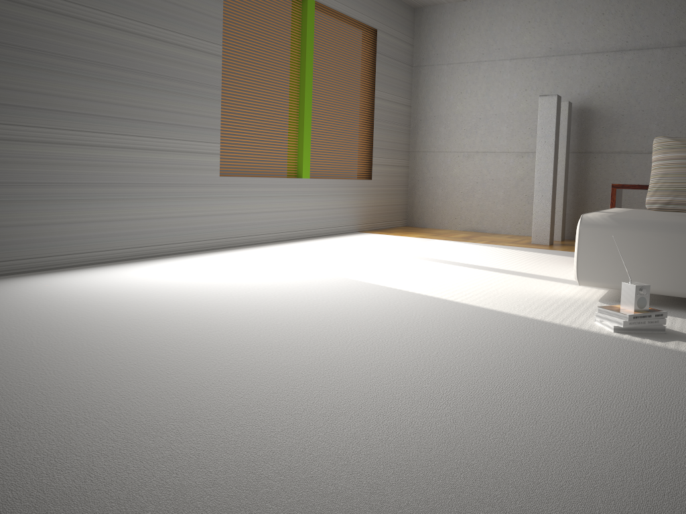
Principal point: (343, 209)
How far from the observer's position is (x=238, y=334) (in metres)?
2.59

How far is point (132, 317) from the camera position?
9.28 ft

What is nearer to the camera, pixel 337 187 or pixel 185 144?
pixel 185 144

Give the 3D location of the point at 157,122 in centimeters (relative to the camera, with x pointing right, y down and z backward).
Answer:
(-148, -70, -473)

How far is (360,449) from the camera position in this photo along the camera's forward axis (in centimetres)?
154

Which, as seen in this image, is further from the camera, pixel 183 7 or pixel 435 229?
pixel 435 229

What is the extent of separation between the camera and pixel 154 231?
4.76 metres

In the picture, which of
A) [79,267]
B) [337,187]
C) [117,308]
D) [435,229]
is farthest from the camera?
[435,229]

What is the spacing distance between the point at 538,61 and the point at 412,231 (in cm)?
272

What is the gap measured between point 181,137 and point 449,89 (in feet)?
14.7

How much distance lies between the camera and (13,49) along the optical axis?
12.3ft

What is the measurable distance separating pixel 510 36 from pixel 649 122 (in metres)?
2.05

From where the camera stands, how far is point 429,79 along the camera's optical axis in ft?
27.6

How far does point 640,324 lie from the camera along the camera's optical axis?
112 inches

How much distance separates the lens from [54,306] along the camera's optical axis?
299 centimetres

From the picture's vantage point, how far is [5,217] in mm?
3757

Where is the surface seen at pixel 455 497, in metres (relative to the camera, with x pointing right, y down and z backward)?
(0.25, 0.64, -1.32)

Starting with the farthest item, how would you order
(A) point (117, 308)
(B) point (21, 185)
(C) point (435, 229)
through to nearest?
1. (C) point (435, 229)
2. (B) point (21, 185)
3. (A) point (117, 308)

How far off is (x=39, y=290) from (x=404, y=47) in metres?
6.20

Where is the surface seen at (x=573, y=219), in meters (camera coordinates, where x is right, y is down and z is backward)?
(2.89, 0.12, -7.43)

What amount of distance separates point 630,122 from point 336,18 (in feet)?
12.3

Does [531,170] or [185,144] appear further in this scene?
[531,170]

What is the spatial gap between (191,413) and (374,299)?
1.81 meters
